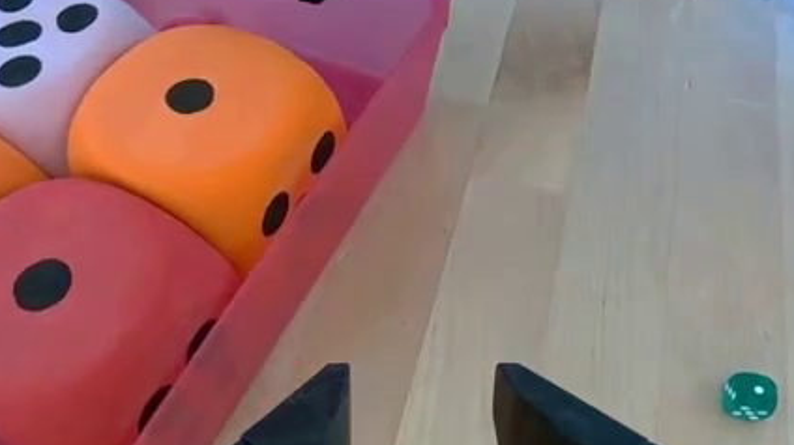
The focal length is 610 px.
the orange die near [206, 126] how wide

About 8.1 centimetres

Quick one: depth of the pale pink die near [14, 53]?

About 21.9 centimetres

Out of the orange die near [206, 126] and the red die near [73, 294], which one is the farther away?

The orange die

